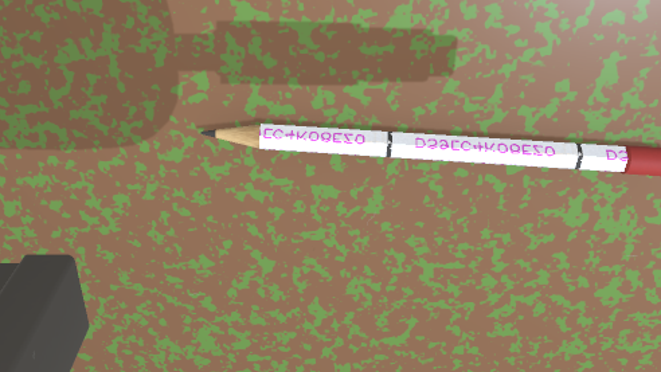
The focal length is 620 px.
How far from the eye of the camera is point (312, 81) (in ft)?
0.639

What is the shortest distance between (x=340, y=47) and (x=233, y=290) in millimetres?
104

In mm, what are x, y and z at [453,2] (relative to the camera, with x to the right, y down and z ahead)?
(36, -54, 182)

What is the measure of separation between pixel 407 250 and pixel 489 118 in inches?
2.24

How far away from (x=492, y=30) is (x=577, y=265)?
0.311 ft

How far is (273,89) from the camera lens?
19.6 centimetres

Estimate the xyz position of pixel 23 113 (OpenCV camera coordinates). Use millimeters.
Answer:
(-103, -24, 202)

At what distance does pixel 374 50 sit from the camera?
18.9cm

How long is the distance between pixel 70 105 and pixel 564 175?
16.6cm

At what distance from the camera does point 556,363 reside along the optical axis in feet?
0.826

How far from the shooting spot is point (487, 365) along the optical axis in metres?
0.254

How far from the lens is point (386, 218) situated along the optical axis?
220 millimetres

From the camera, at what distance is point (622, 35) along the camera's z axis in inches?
7.31

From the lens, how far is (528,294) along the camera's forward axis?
0.771 ft
